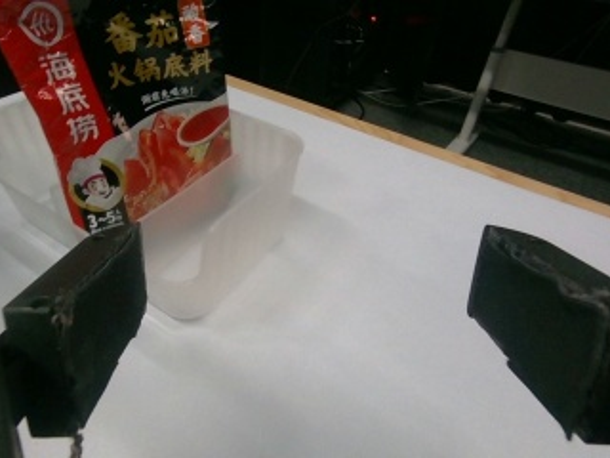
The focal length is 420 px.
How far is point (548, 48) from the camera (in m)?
1.550
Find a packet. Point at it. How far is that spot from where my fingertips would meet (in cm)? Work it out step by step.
Where the fingertips would meet: pixel (298, 260), depth ≈ 11.2 cm
Packet: pixel (117, 62), depth ≈ 27.0 cm
Forward = object depth - fingertip depth = 27.0 - 11.2 = 15.8 cm
Right of the fingertips ≈ -10.6 cm
Down from the fingertips ≈ -11.8 cm
Distance = √(forward² + right² + down²) = √(15.8² + (-10.6)² + (-11.8)²) = 22.4 cm
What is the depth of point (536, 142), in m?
1.756
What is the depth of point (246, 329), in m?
0.293
